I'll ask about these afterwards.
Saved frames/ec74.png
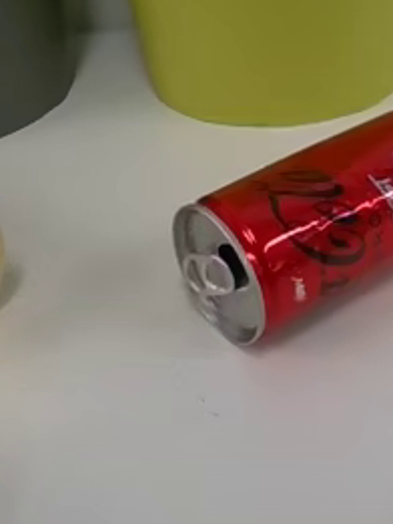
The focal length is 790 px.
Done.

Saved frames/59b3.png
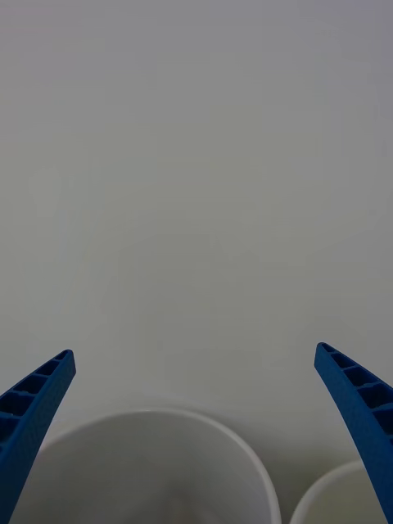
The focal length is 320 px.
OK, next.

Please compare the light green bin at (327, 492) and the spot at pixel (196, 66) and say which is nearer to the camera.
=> The light green bin at (327, 492) is the nearer one.
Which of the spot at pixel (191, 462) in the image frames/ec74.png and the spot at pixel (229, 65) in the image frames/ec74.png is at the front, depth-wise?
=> The spot at pixel (191, 462) in the image frames/ec74.png is closest.
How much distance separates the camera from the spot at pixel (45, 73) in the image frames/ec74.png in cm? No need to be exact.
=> 45 cm, roughly.
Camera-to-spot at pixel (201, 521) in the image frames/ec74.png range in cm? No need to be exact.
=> 23 cm from the camera.
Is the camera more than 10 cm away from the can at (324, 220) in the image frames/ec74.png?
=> yes
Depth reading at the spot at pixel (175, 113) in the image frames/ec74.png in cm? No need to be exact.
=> The camera is 44 cm from the spot at pixel (175, 113) in the image frames/ec74.png.
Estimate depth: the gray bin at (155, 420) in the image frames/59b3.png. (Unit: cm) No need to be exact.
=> 31 cm, roughly.
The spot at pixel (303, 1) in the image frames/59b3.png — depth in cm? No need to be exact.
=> 29 cm or so.
